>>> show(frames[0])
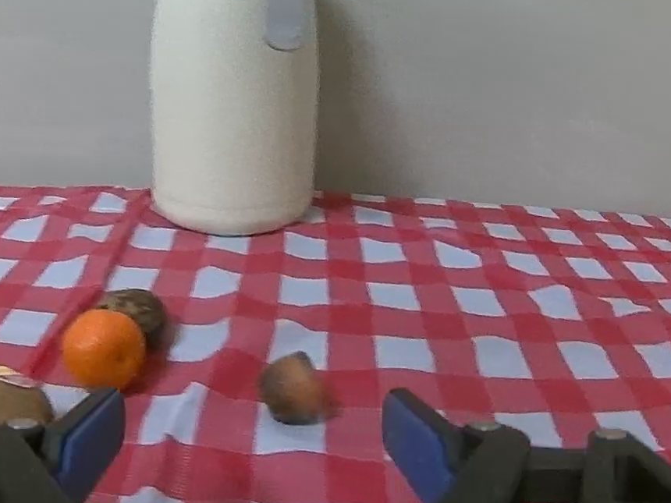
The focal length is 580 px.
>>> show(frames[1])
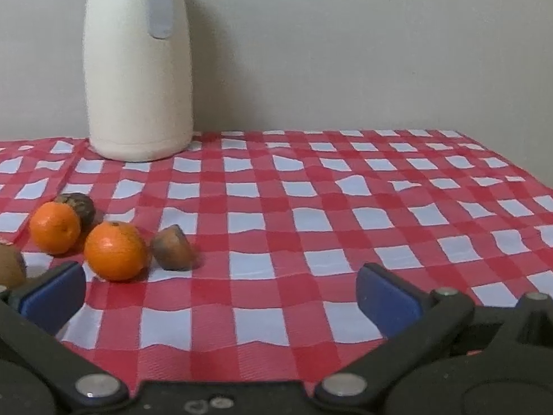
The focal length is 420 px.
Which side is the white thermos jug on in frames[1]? left
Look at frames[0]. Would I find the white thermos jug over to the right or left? left
